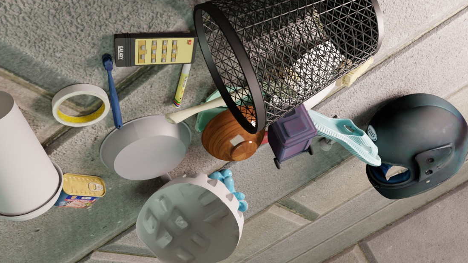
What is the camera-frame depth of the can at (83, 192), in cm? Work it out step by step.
Opposite edges: (60, 191), (105, 191)
True span across the view ≈ 9.8 cm
Span in the image = 105 − 60 = 45 px
Focal length ≈ 390 px
Distance from the camera = focal length × true span ÷ span in the image = 390 × 9.8 ÷ 45 = 84.9 cm
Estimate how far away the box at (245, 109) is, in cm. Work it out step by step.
Opposite edges: (196, 120), (255, 112)
True span across the view ≈ 13.2 cm
Span in the image = √((255 − 196)² + (120 − 112)²) = 60 px
Distance from the camera = focal length × true span ÷ span in the image = 390 × 13.2 ÷ 60 = 85.8 cm
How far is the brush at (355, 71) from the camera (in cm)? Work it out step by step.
Opposite edges: (335, 85), (374, 58)
True span across the view ≈ 10.5 cm
Span in the image = √((374 − 335)² + (85 − 58)²) = 47 px
Distance from the camera = focal length × true span ÷ span in the image = 390 × 10.5 ÷ 47 = 87.1 cm
